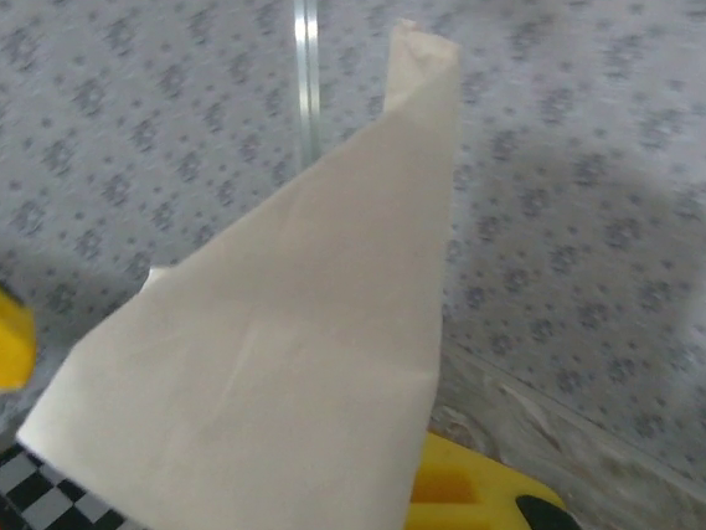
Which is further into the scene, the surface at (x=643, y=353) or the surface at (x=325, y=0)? surface at (x=325, y=0)
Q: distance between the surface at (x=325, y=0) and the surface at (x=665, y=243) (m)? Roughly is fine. 0.60
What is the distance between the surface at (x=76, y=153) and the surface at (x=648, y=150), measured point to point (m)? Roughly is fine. 0.70
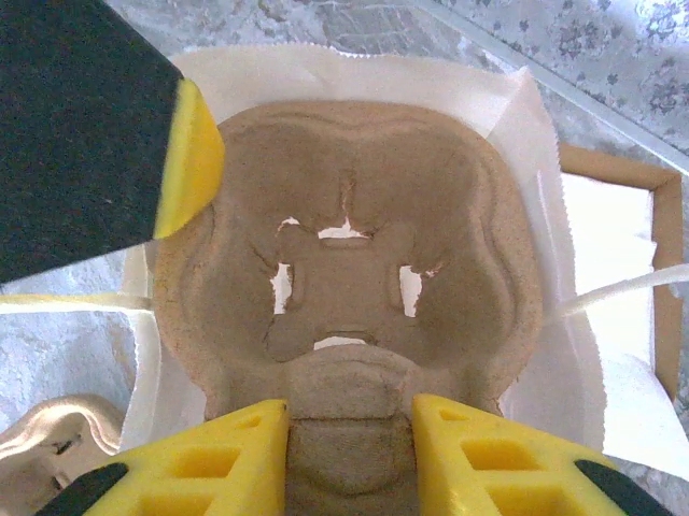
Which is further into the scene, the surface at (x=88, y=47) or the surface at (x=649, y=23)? surface at (x=649, y=23)
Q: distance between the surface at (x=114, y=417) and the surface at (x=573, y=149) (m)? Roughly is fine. 0.46
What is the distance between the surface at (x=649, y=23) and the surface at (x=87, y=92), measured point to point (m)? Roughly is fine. 0.51
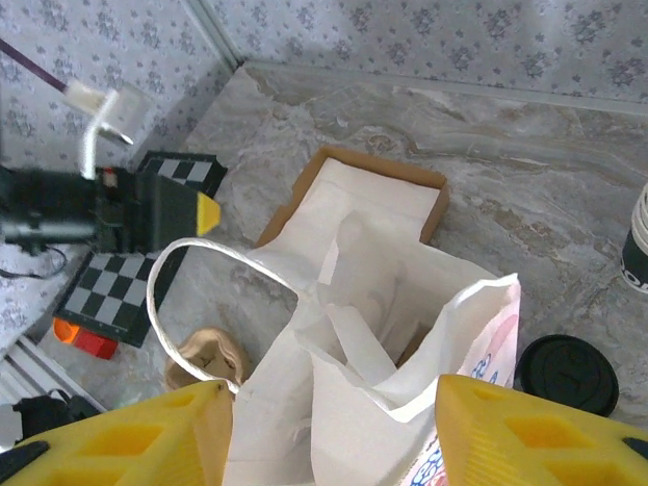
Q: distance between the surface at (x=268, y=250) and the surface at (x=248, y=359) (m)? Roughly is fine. 0.16
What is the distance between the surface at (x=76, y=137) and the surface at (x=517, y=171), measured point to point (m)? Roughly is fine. 0.76
